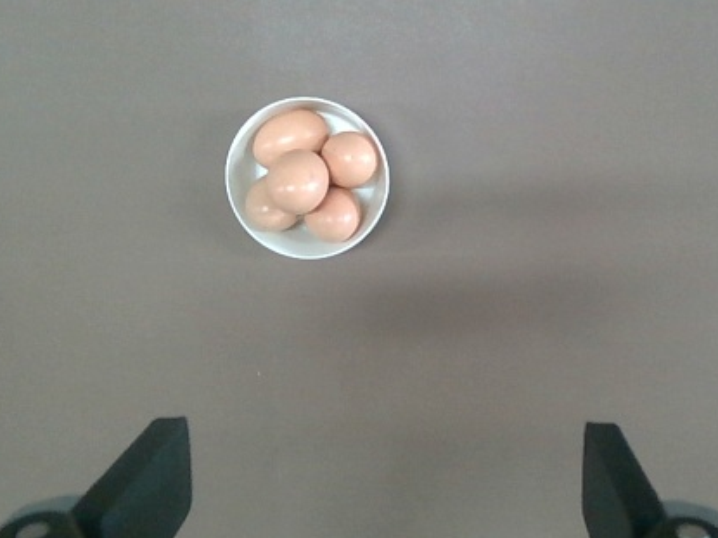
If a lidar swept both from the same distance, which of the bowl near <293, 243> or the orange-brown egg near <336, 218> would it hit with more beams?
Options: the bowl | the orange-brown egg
the bowl
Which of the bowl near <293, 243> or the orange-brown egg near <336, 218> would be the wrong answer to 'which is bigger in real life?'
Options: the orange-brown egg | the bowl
the orange-brown egg
